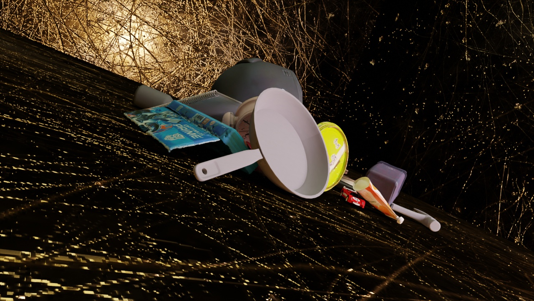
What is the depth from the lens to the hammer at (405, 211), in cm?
105.6
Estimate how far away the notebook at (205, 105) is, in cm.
88.4
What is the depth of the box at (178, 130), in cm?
68.0
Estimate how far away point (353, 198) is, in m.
0.83
